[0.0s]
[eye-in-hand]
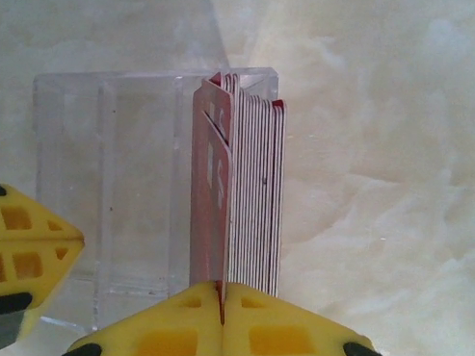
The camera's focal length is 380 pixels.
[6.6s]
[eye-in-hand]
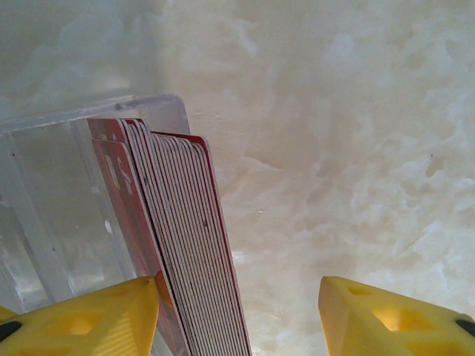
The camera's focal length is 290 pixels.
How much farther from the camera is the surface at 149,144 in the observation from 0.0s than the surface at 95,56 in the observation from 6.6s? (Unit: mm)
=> 60 mm
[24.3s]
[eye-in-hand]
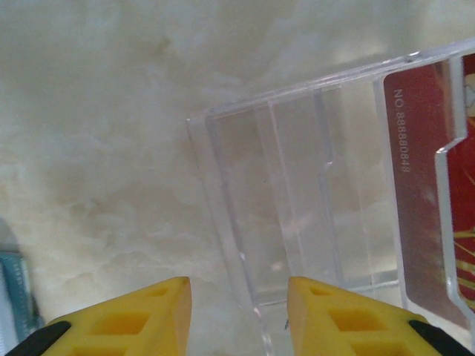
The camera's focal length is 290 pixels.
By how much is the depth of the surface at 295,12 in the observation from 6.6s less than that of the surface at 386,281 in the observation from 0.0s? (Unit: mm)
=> 45 mm
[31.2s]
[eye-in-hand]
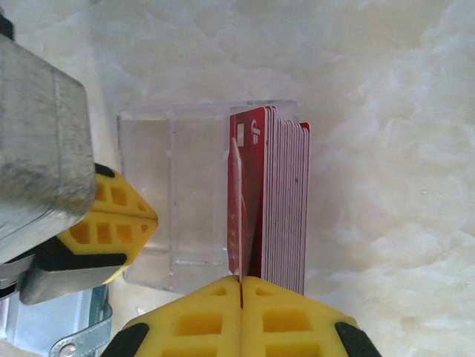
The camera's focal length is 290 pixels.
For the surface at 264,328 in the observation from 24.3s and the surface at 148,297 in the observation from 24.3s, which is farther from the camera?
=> the surface at 264,328 in the observation from 24.3s
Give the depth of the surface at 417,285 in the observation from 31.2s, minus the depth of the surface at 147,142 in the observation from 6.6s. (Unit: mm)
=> 121 mm
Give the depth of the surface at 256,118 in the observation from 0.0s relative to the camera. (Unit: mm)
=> ~101 mm
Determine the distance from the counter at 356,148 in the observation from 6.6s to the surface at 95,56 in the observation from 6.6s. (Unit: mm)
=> ~142 mm
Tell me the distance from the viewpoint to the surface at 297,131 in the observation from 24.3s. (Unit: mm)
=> ~133 mm
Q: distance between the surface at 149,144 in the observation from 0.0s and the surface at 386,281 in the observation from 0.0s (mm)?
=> ~133 mm
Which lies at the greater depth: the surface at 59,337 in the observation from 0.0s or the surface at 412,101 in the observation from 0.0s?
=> the surface at 59,337 in the observation from 0.0s
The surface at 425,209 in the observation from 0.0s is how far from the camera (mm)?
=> ~179 mm
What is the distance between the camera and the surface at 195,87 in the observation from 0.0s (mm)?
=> ~187 mm
